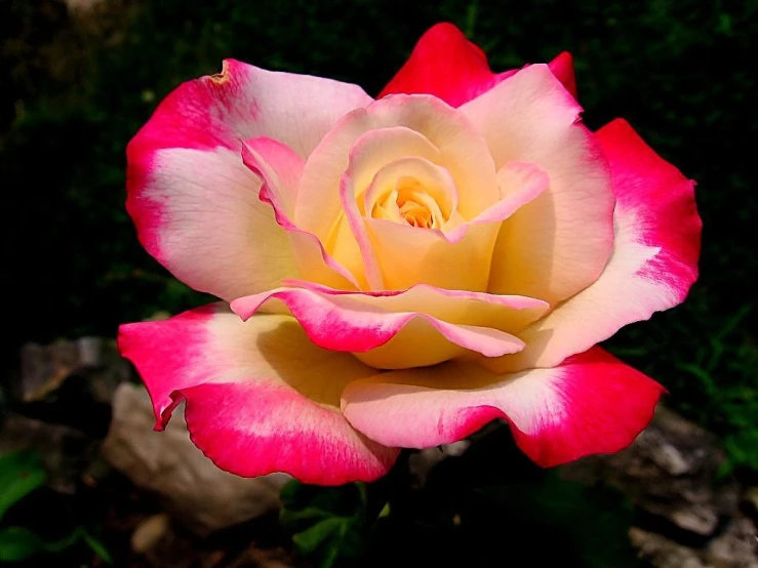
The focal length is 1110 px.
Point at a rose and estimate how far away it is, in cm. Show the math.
Pixel: (402, 261)
Endpoints: (156, 257), (697, 253)
Span in the image = √((697 - 156)² + (257 - 253)²) = 541 px
Real span ≈ 10.6 cm
Distance = focal length · real span / span in the image = 1110 · 10.6 / 541 = 21.7 cm
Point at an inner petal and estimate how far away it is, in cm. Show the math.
Pixel: (411, 194)
Endpoints: (364, 192), (457, 196)
Span in the image = √((457 - 364)² + (196 - 192)²) = 93 px
Real span ≈ 1.8 cm
Distance = focal length · real span / span in the image = 1110 · 1.8 / 93 = 21.5 cm
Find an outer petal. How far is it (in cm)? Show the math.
Pixel: (521, 400)
Endpoints: (343, 406), (653, 406)
Span in the image = 653 - 343 = 310 px
Real span ≈ 5.6 cm
Distance = focal length · real span / span in the image = 1110 · 5.6 / 310 = 20.1 cm
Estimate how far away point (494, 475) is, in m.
0.259
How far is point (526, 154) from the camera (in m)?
0.223
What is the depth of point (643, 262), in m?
0.217
